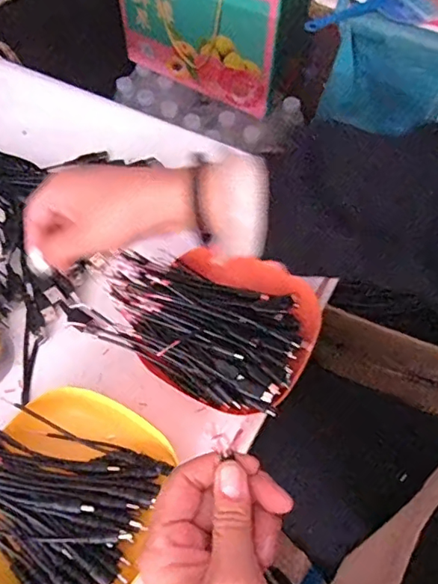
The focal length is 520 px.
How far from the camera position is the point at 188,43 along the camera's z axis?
2.988 ft

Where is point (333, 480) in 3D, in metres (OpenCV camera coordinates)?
(0.100, 0.165, 0.461)

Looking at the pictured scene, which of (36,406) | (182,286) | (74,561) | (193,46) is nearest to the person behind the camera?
(74,561)

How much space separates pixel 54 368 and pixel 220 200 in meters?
0.216

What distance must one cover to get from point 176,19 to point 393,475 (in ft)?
2.607

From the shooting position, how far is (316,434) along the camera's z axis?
1.543ft

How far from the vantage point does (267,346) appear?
0.411m

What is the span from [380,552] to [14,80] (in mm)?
592

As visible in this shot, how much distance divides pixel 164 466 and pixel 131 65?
2.857ft

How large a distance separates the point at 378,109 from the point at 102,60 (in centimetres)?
56.9

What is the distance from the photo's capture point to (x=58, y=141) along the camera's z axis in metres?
0.565

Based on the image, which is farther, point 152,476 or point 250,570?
point 152,476

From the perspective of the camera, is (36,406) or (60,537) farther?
(36,406)

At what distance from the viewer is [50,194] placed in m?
0.367

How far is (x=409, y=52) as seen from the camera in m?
0.629

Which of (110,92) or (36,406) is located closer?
(36,406)

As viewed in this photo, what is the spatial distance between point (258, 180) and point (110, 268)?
0.538ft

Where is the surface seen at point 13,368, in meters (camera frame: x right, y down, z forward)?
(-0.175, 0.065, 0.438)

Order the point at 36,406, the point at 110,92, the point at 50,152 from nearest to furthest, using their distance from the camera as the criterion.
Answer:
the point at 36,406, the point at 50,152, the point at 110,92

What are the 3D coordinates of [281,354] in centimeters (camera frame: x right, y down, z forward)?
(4.9, 4.9, 41.2)

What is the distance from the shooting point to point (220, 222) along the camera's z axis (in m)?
0.339

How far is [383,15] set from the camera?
630 mm

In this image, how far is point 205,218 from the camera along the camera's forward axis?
33.8 centimetres
